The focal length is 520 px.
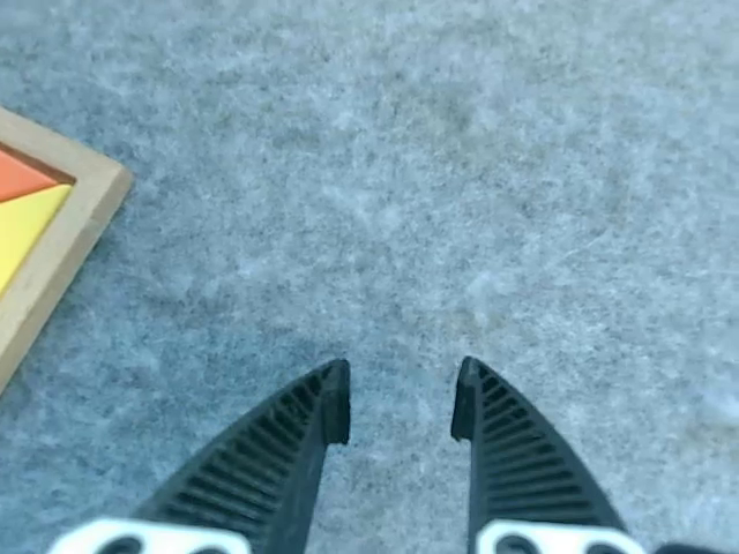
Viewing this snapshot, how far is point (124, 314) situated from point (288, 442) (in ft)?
0.245

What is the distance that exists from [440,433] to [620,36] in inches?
5.36

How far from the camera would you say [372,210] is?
0.153 meters

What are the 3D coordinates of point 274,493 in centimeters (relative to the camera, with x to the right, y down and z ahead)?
(-1.8, 3.6, 8.7)

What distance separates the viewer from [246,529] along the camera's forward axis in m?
0.080

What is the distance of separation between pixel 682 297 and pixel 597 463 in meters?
0.053

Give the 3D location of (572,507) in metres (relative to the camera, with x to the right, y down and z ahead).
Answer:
(0.030, 0.036, 0.082)

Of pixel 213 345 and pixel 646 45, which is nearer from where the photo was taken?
pixel 213 345

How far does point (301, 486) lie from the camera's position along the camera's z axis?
95 mm

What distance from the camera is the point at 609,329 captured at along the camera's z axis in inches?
5.74

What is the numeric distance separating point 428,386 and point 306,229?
0.186ft

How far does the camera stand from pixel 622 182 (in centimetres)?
15.5

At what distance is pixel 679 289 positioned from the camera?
148mm

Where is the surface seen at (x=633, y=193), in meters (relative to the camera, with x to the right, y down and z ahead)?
(0.074, -0.025, 0.155)

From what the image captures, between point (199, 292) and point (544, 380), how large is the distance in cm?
9.9

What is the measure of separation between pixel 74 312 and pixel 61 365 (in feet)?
0.048

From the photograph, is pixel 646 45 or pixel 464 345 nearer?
pixel 464 345

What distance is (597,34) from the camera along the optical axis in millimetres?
167

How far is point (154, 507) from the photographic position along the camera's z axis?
8.1 centimetres

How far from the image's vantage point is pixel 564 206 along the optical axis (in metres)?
0.154
